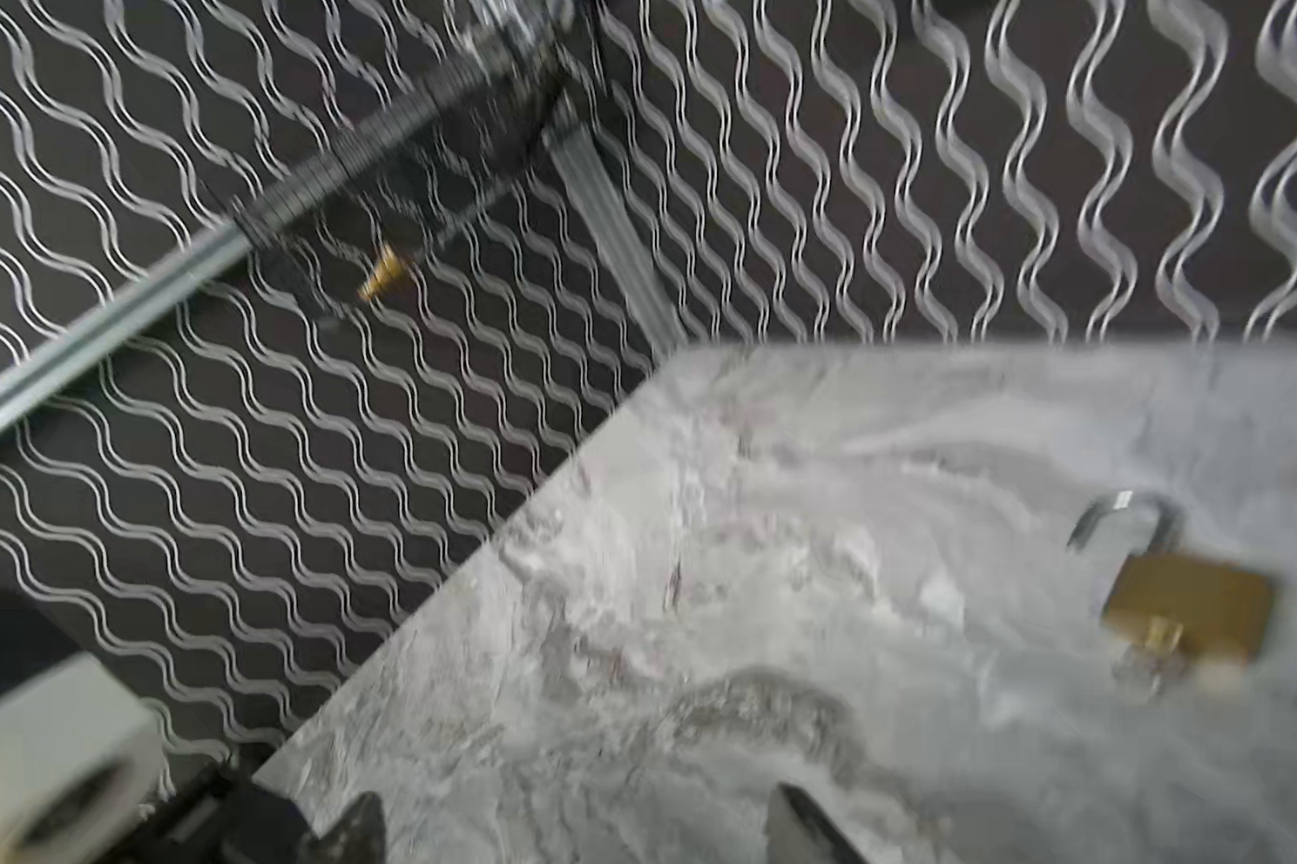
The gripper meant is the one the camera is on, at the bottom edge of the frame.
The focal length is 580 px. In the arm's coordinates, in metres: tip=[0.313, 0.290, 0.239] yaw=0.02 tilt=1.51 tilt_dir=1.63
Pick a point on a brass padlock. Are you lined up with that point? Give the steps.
Brass padlock: pixel (1185, 607)
Where the gripper would land, going straight down: below the picture
Offset right in the picture ~ 0.194 m
Offset up in the picture ~ 0.140 m
Picture right, in the arm's axes = (cos(yaw), sin(yaw)) = (cos(0.02), sin(0.02)) = (1.000, 0.020)
Picture up, in the arm's axes = (-sin(yaw), cos(yaw)) = (-0.020, 1.000)
Move = offset right * picture right + offset up * picture up = 0.194 * (1.000, 0.020) + 0.140 * (-0.020, 1.000) = (0.191, 0.144) m
Target = tip + move = (0.313, 0.290) + (0.191, 0.144) = (0.504, 0.434) m
Distance to move = sqrt(0.191**2 + 0.144**2) = 0.239 m
Lined up (within 0.02 m)? 0.239 >= 0.02, so no
